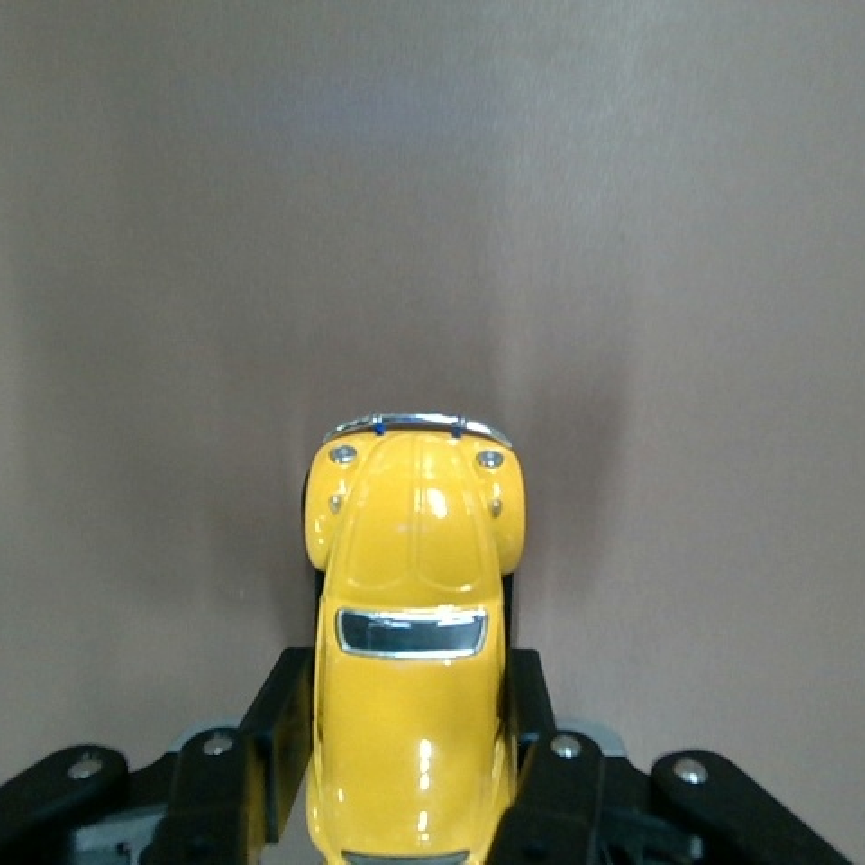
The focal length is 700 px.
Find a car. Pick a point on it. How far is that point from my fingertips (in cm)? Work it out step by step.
Where the fingertips would meet: pixel (414, 689), depth ≈ 16.4 cm
Car: pixel (413, 496), depth ≈ 13.8 cm
Forward = object depth − fingertip depth = 13.8 − 16.4 = -2.6 cm
Right of the fingertips ≈ 0.2 cm
Down from the fingertips ≈ -4.8 cm
Distance = √(forward² + right² + down²) = √((-2.6)² + 0.2² + (-4.8)²) = 5.5 cm
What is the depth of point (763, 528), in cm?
16.1
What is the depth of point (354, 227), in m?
0.151
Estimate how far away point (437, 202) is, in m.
0.151
